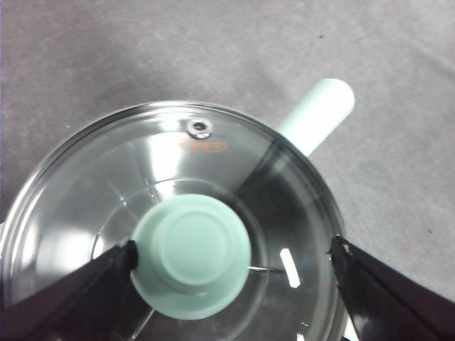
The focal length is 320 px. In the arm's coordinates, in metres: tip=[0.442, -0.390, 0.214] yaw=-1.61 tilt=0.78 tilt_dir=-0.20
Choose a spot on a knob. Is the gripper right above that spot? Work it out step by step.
Knob: pixel (190, 255)
Spot straight below the gripper: (235, 248)
Offset right in the image ≈ -0.017 m
Offset up in the image ≈ -0.004 m
Image right, in the arm's axes = (cos(yaw), sin(yaw)) = (cos(-1.61), sin(-1.61)) = (-0.039, -0.999)
Image up, in the arm's axes = (-sin(yaw), cos(yaw)) = (0.999, -0.039)
Move = offset right × image right + offset up × image up = -0.017 × (-0.039, -0.999) + (-0.004) × (0.999, -0.039) = (-0.003, 0.017) m
New position = tip + move = (0.442, -0.390) + (-0.003, 0.017) = (0.439, -0.373) m
Length of the move = √((-0.003)² + 0.017²) = 0.017 m
Lined up (within 0.02 m)? 0.017 < 0.02, so yes
